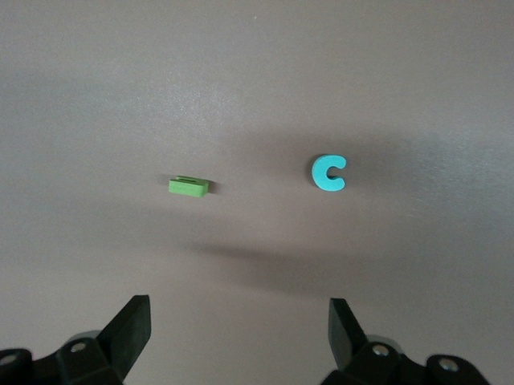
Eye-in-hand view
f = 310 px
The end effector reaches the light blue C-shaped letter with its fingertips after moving 0.058 m right, 0.066 m up and 0.054 m forward.
